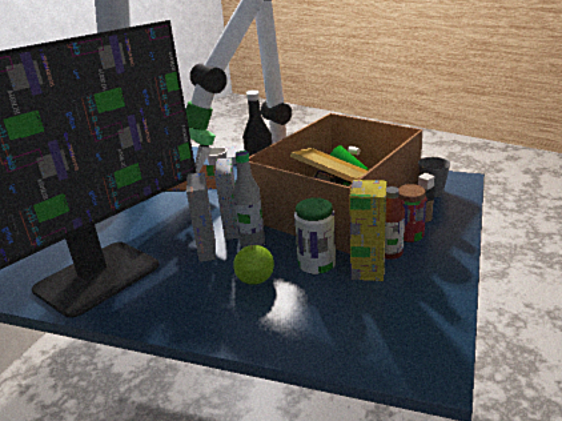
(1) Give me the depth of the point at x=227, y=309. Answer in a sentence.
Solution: The z-distance from the camera to the point at x=227, y=309 is 102.6 centimetres.
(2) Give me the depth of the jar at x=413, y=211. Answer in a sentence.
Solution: The z-distance from the camera to the jar at x=413, y=211 is 112.4 centimetres.
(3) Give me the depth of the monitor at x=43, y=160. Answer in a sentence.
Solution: The z-distance from the camera to the monitor at x=43, y=160 is 98.9 centimetres.
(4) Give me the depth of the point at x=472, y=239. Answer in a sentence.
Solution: The z-distance from the camera to the point at x=472, y=239 is 116.4 centimetres.
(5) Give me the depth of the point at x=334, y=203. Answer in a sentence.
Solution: The z-distance from the camera to the point at x=334, y=203 is 111.5 centimetres.
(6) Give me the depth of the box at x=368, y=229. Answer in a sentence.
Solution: The z-distance from the camera to the box at x=368, y=229 is 100.1 centimetres.
